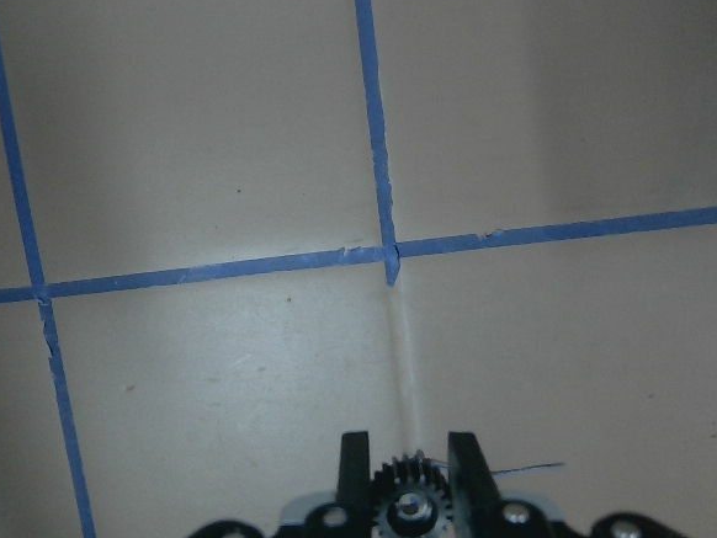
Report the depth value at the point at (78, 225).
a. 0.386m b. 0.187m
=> a
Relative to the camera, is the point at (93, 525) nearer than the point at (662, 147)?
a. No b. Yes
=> a
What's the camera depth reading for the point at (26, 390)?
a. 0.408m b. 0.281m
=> a
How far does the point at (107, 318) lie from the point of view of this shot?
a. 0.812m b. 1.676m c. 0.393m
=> c
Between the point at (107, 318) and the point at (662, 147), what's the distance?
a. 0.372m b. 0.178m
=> a
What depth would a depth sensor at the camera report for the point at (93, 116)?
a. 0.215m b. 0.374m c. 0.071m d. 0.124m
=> b
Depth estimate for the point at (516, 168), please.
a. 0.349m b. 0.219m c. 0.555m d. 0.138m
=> a
